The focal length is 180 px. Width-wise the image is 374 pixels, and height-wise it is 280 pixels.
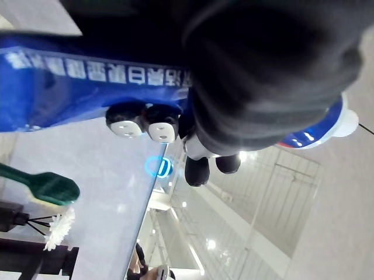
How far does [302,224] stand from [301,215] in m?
0.036

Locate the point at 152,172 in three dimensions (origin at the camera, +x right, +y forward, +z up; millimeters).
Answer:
(-92, 413, -59)

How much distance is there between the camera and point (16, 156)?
0.317 m

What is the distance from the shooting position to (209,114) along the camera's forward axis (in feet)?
0.219

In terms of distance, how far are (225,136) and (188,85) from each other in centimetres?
2.7

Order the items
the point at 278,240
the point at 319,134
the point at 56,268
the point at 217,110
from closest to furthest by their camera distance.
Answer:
the point at 217,110 < the point at 319,134 < the point at 56,268 < the point at 278,240

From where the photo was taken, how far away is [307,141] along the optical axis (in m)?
0.140

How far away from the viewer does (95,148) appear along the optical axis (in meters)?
0.362

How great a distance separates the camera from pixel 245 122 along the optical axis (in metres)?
0.061

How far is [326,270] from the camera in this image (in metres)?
0.667

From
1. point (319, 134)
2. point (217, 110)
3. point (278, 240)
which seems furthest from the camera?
point (278, 240)

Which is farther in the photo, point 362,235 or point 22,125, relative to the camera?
point 362,235

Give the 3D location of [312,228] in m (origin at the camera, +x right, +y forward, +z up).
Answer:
(0.417, 0.602, -0.276)

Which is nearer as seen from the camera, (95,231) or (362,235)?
(95,231)

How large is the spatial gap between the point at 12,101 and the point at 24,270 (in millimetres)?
375

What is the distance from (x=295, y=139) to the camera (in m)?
0.139

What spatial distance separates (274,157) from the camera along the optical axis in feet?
1.902

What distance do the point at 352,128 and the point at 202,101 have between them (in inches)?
5.48

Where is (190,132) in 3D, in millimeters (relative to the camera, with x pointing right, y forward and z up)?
(0, 99, 9)

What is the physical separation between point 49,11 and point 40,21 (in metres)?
0.025

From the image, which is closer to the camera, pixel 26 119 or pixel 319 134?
pixel 26 119

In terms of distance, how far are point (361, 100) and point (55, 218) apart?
909 mm

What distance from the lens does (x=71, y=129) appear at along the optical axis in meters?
0.341
